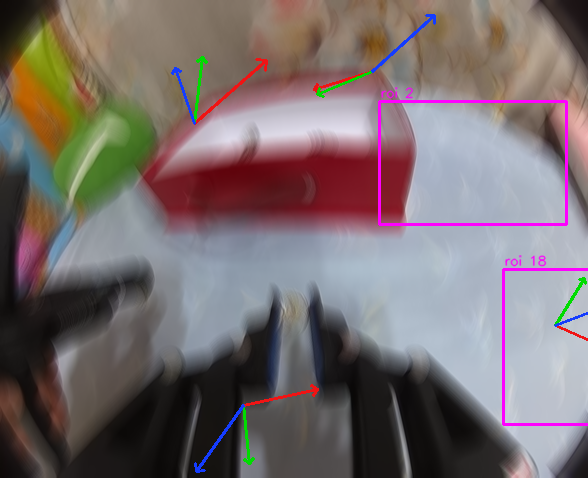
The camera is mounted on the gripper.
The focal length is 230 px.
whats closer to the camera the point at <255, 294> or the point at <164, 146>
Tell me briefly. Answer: Looks like the point at <255, 294>.
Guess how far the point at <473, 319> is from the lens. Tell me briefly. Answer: 5.7 inches, roughly.
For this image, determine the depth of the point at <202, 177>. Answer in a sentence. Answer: It's roughly 8.9 inches from the lens.
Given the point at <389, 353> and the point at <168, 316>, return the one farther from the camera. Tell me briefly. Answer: Looks like the point at <168, 316>.
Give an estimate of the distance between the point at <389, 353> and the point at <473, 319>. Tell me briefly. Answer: About 3.3 inches, straight-line.
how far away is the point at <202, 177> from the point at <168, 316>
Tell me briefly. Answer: Just about 6.0 inches.
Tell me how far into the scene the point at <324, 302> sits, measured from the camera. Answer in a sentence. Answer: It's roughly 7.4 inches from the lens.
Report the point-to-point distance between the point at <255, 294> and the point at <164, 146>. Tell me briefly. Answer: approx 10.5 inches
